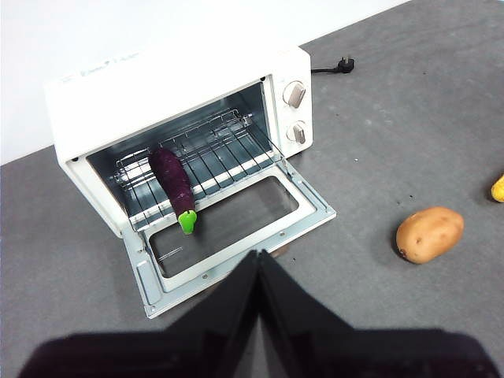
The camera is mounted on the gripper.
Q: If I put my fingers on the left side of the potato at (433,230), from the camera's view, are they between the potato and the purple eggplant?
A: Yes
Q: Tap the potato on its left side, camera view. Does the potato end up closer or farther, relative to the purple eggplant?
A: Farther
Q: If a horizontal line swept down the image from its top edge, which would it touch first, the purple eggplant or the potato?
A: The purple eggplant
